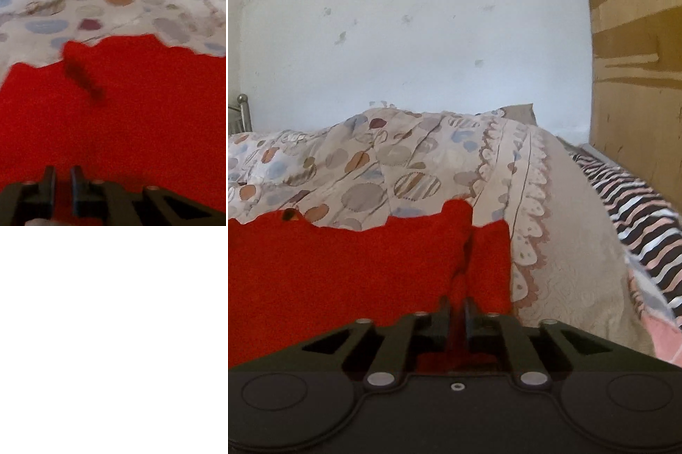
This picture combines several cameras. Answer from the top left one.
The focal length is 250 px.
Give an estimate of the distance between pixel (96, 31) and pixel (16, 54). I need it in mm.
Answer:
Around 128 mm.
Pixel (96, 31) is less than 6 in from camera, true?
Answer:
No.
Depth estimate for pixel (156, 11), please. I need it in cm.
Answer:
Around 46.4 cm.
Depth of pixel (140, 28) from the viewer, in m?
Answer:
Around 0.396 m.
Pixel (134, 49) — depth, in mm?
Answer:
Around 289 mm.
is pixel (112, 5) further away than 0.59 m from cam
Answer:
No.
